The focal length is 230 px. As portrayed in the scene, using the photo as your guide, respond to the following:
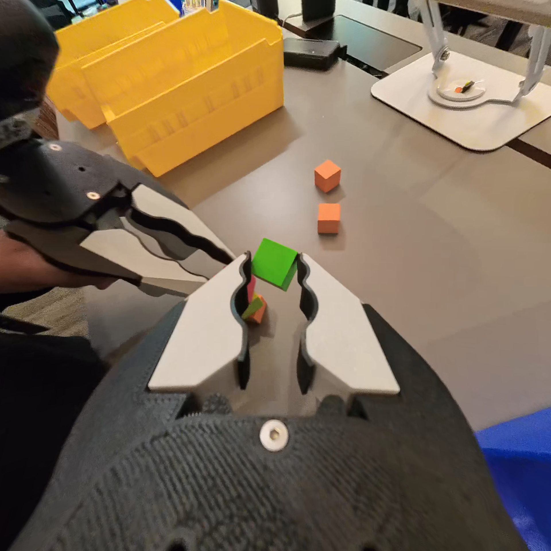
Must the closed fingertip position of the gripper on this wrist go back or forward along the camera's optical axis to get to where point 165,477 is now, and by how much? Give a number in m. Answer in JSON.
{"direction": "back", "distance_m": 0.109}

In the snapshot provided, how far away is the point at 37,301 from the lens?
1.466m

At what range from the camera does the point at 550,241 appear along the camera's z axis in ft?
0.788

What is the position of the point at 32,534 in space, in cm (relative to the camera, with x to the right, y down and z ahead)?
(-4.2, 4.5, 4.0)

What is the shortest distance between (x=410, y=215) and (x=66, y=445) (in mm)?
332

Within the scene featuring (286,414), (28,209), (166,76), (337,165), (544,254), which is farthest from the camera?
(166,76)

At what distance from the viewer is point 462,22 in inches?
54.44

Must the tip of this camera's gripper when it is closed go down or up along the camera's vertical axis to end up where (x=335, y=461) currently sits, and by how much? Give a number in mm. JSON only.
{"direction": "down", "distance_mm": 51}

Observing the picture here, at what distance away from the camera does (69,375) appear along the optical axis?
0.763 ft

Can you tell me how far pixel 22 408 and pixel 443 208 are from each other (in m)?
0.457

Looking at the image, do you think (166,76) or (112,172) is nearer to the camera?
(112,172)

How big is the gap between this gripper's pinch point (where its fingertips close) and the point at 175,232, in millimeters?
95

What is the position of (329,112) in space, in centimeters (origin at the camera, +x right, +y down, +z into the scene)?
(9.1, -27.7, 39.4)

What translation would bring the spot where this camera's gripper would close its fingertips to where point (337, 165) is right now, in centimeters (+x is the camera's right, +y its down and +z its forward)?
(9.1, -14.7, 18.6)

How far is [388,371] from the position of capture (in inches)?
2.65

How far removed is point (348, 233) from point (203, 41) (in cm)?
48.4

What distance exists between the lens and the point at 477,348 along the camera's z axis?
21.1 cm

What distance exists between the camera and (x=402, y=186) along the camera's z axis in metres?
0.302

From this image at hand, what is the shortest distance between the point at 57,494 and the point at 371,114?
490mm

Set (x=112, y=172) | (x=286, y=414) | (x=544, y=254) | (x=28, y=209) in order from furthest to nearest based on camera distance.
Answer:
(x=544, y=254) > (x=286, y=414) > (x=112, y=172) > (x=28, y=209)

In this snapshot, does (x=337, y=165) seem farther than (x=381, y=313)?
Yes

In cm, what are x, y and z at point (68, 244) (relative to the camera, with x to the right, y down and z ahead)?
(-12.6, -1.9, 14.1)

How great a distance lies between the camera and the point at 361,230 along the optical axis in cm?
28.5

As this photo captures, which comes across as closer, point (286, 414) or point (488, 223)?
point (286, 414)

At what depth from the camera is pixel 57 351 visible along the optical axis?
240 mm

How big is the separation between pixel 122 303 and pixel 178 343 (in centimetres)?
27.8

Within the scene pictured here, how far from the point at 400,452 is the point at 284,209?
0.986 ft
